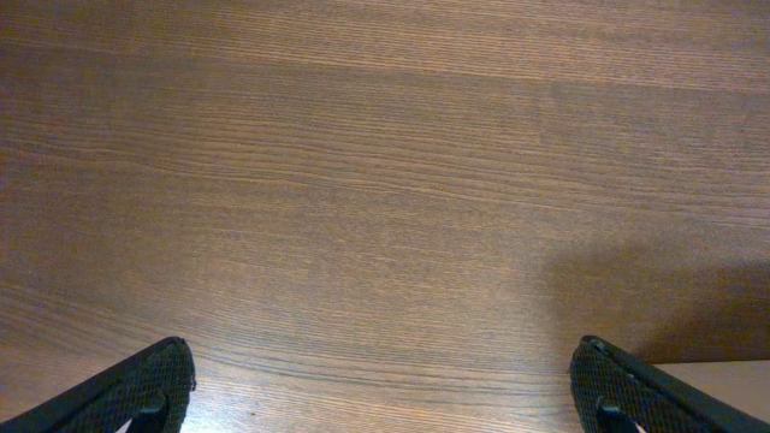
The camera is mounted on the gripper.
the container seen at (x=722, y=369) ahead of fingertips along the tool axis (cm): 14.9
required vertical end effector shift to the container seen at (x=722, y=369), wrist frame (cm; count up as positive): -16.8
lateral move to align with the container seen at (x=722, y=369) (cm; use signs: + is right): +26.3
